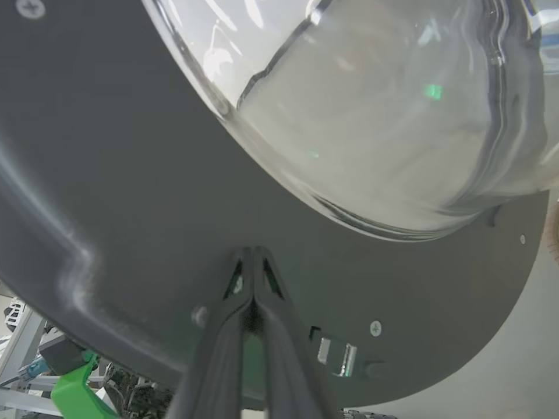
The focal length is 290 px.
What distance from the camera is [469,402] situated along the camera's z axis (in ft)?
1.448

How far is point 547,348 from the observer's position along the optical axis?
0.410 metres

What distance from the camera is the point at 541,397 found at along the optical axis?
0.391 m

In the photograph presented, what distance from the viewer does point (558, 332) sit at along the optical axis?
40.9 centimetres

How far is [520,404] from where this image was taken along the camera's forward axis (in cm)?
40.3

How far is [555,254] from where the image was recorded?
44.9 centimetres

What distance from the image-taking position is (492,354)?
1.487 feet

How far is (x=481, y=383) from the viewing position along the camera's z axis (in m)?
0.445

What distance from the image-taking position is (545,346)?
0.413 m
